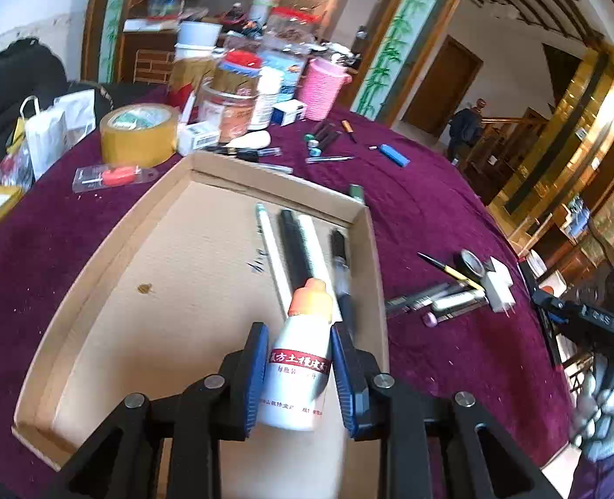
Question: Of pixel column 454, row 144 and the pink cup located at column 323, row 90, which sits deeper in the scene?
Answer: pixel column 454, row 144

Question: depth of the shallow cardboard tray located at column 160, row 297
[centimetres]
Answer: 18.0

Question: Give a pixel on an orange cap, and its distance along the optical axis in centimetres.
Answer: column 311, row 299, 11.9cm

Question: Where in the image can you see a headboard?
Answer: No headboard in this image

